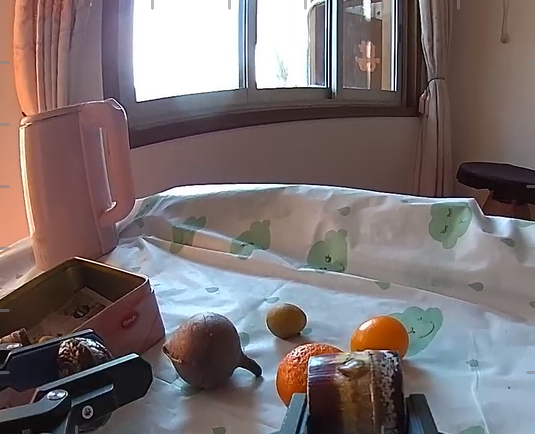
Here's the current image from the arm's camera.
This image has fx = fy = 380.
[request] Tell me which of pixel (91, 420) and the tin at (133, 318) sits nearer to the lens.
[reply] Pixel (91, 420).
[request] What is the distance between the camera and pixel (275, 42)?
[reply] 162.4 cm.
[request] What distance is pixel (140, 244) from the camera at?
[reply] 48.4 cm.
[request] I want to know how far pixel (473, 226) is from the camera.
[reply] 31.7 cm.
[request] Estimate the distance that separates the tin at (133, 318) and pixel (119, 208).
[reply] 25.3 cm.
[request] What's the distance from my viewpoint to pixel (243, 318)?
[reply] 30.1 cm.
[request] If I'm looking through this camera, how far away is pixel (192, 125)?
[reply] 136.2 cm.
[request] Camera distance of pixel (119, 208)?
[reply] 47.9 cm.
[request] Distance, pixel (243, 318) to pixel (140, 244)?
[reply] 24.2 cm.
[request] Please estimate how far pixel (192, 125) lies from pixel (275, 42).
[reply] 60.7 cm.
